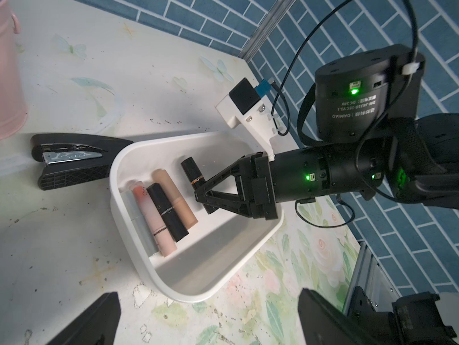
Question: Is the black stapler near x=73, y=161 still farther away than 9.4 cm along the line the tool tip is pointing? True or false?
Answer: True

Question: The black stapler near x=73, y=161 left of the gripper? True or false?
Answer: True

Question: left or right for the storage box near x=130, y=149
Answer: left

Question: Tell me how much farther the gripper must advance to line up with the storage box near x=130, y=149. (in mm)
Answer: 126

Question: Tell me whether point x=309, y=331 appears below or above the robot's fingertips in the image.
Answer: Below

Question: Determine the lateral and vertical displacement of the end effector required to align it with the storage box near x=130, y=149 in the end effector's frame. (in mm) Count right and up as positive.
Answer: [-79, 30]

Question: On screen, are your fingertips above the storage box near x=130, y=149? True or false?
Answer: False

